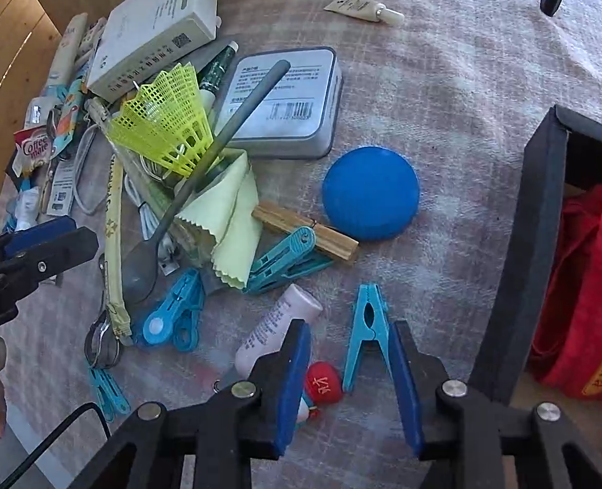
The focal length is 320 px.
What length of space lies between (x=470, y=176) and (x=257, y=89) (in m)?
0.12

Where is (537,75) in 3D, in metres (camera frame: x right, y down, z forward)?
(0.149, -0.114, 0.146)

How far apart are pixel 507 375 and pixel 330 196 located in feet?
0.38

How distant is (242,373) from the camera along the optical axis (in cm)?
15.4

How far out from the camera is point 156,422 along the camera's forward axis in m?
0.07

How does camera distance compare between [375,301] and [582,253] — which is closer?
[582,253]

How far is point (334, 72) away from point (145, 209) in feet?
0.47

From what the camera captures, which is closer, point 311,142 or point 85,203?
point 311,142

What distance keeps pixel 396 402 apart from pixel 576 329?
9.5 centimetres

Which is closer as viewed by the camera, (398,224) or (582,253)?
(582,253)

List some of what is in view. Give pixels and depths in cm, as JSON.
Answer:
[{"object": "yellow shuttlecock", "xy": [168, 122], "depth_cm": 14.4}, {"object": "black box", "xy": [520, 263], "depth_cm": 11.2}, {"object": "blue clothespin", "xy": [369, 336], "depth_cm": 14.3}]

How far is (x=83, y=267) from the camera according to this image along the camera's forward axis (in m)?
0.23

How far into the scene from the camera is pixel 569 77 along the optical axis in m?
0.14

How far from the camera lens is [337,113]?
0.593 ft

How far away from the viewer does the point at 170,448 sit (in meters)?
0.07

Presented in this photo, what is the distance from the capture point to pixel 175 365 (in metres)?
0.19

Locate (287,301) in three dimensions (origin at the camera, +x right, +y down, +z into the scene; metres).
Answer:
(-0.007, 0.026, 0.149)

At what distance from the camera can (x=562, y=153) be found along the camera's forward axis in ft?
0.32
